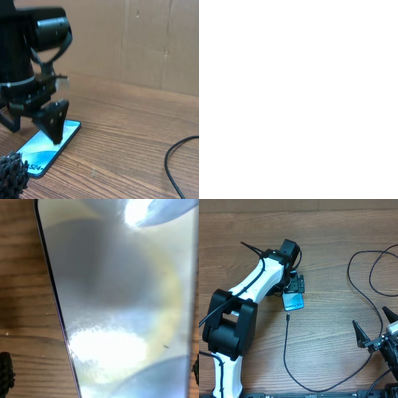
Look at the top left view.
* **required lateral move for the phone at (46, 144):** left
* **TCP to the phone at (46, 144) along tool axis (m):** 0.226
